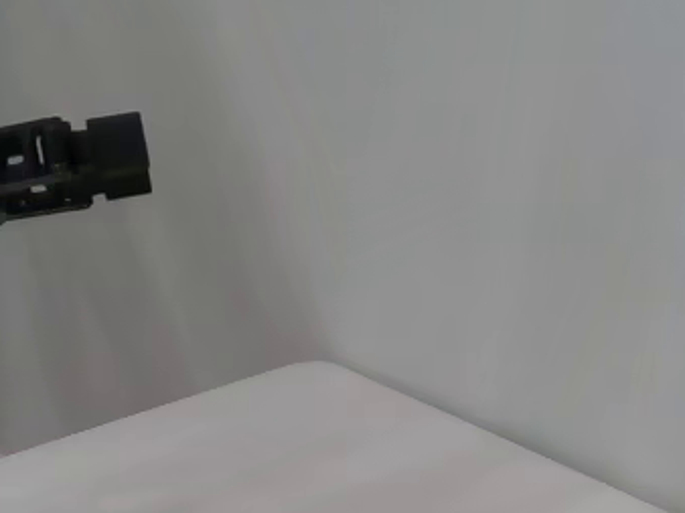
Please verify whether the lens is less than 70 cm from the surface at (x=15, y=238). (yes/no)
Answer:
No.
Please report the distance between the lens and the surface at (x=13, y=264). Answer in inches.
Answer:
Approx. 48.0 in.
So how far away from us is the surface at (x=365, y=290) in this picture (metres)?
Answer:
Approx. 0.752 m.
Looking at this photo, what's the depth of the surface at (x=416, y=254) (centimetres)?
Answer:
Approx. 70.2 cm.
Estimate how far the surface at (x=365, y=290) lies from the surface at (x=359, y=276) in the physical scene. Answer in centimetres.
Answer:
Approx. 1.0 cm.
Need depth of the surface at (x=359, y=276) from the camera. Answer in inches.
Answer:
Approx. 29.7 in.
